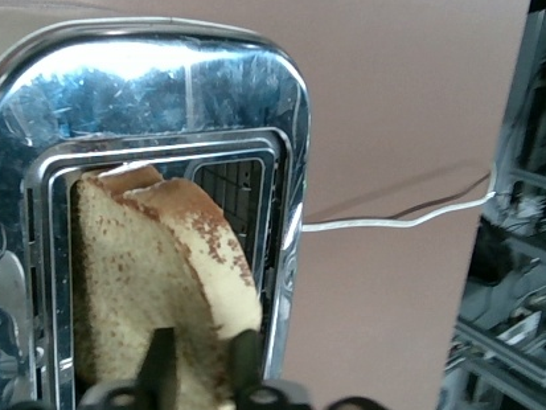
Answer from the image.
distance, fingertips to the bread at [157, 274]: 1.2 inches
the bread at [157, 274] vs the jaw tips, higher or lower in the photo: higher
